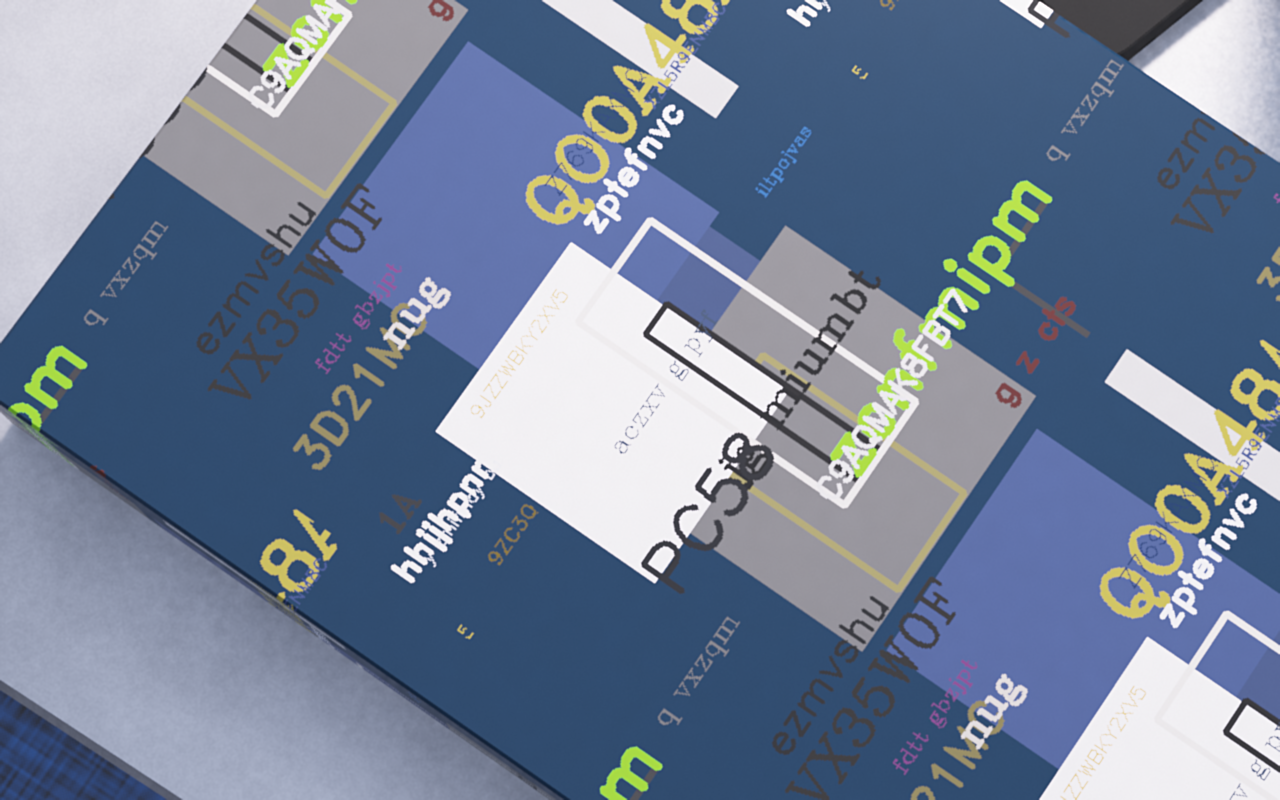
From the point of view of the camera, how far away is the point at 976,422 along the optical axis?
66.4 centimetres

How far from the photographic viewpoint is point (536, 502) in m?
0.658

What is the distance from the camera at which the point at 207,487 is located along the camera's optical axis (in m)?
0.656

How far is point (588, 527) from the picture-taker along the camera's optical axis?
65.7 centimetres

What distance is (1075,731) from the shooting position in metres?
0.653

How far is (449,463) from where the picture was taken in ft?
2.162

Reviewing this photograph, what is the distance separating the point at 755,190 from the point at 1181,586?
125 mm

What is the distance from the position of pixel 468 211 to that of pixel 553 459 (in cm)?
5.7

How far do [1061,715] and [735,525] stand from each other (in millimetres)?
80

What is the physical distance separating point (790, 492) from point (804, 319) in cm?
3.8

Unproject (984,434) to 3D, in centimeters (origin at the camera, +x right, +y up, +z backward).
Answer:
(7.4, -0.7, -66.3)

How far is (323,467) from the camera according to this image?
0.658 meters

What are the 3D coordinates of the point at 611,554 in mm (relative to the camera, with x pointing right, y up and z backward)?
(-6, -33, -657)

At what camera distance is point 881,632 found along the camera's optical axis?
2.151 feet

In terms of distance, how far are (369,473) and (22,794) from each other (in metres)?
0.954

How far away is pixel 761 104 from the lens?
0.674m

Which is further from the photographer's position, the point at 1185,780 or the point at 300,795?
the point at 300,795

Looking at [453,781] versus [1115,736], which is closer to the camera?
[1115,736]

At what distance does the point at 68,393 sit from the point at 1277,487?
0.261 metres

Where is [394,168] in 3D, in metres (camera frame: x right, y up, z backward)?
(-0.053, 0.050, -0.669)
